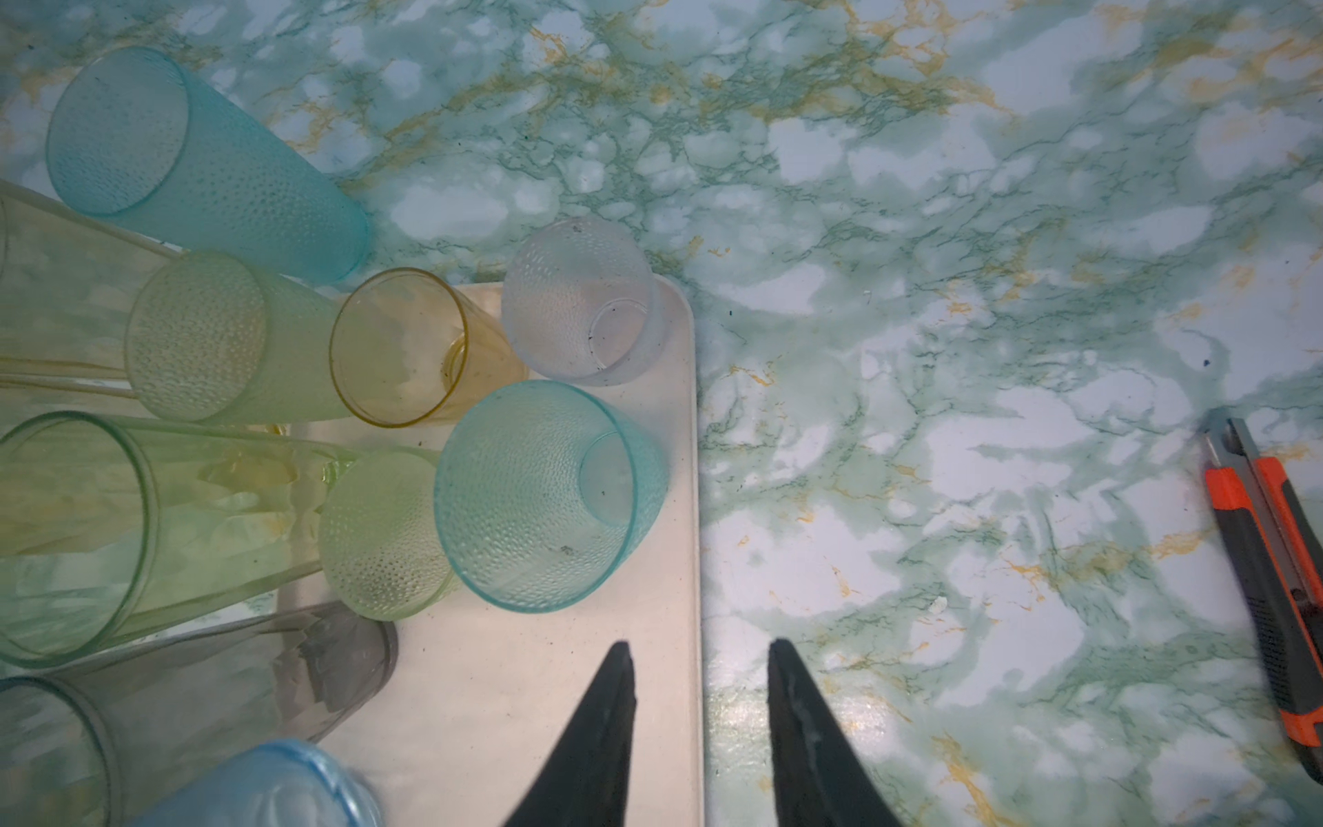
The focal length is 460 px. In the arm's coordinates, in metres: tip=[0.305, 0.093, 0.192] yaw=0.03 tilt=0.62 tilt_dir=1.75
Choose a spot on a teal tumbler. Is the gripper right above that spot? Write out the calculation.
Teal tumbler: at (162, 162)
Where the gripper would land: (726, 539)
Gap right in the image ~ -0.246 m
Gap up in the image ~ 0.166 m
Image right, in the arm's axes = (cos(yaw), sin(yaw)) = (cos(0.03), sin(0.03)) = (1.000, 0.030)
Image up, in the arm's axes = (-sin(yaw), cos(yaw)) = (-0.030, 1.000)
Move = gap right * image right + gap up * image up = -0.246 * (1.000, 0.030) + 0.166 * (-0.030, 1.000) = (-0.251, 0.159) m
New position = tip + move = (0.305, 0.093) + (-0.251, 0.159) = (0.054, 0.252) m
Distance to move = sqrt((-0.251)**2 + 0.159**2) = 0.297 m
Lined up (within 0.02 m)? 0.297 >= 0.02, so no
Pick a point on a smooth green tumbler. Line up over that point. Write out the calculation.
Smooth green tumbler: at (158, 521)
Where the gripper would land: (726, 539)
Gap right in the image ~ -0.192 m
Gap up in the image ~ 0.022 m
Image right, in the arm's axes = (cos(yaw), sin(yaw)) = (cos(0.03), sin(0.03)) = (1.000, 0.030)
Image up, in the arm's axes = (-sin(yaw), cos(yaw)) = (-0.030, 1.000)
Move = gap right * image right + gap up * image up = -0.192 * (1.000, 0.030) + 0.022 * (-0.030, 1.000) = (-0.193, 0.016) m
New position = tip + move = (0.305, 0.093) + (-0.193, 0.016) = (0.112, 0.109) m
Distance to move = sqrt((-0.193)**2 + 0.016**2) = 0.194 m
Lined up already (within 0.02 m)? 0.194 >= 0.02, so no
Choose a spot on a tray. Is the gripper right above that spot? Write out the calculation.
Tray: at (448, 745)
Where the gripper would land: (726, 539)
Gap right in the image ~ -0.170 m
Gap up in the image ~ -0.116 m
Image right, in the arm's axes = (cos(yaw), sin(yaw)) = (cos(0.03), sin(0.03)) = (1.000, 0.030)
Image up, in the arm's axes = (-sin(yaw), cos(yaw)) = (-0.030, 1.000)
Move = gap right * image right + gap up * image up = -0.170 * (1.000, 0.030) + (-0.116) * (-0.030, 1.000) = (-0.167, -0.121) m
New position = tip + move = (0.305, 0.093) + (-0.167, -0.121) = (0.138, -0.028) m
Distance to move = sqrt((-0.167)**2 + (-0.121)**2) = 0.206 m
Lined up (within 0.02 m)? 0.206 >= 0.02, so no
